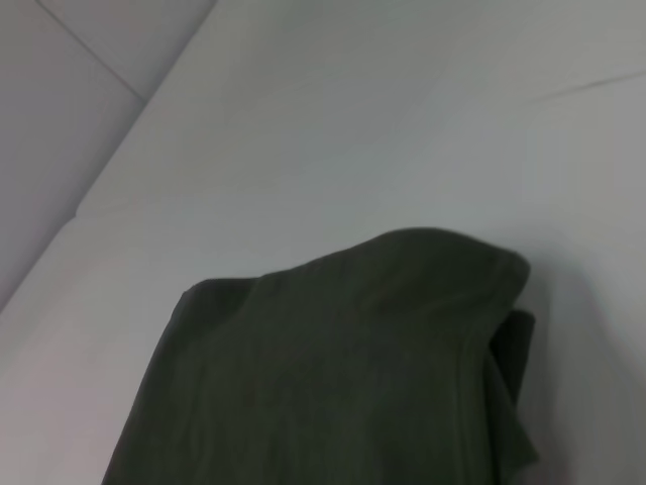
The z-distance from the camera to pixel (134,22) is 96.8 centimeters.
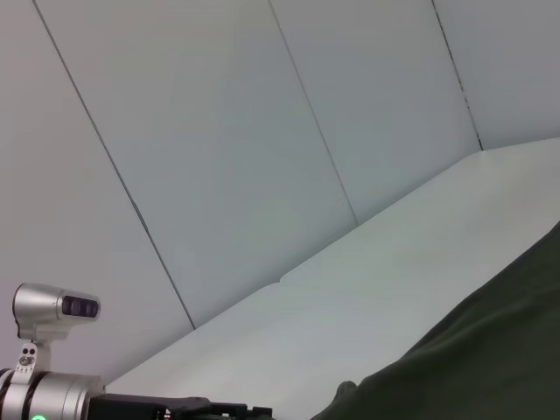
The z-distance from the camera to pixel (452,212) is 87.9 centimeters.
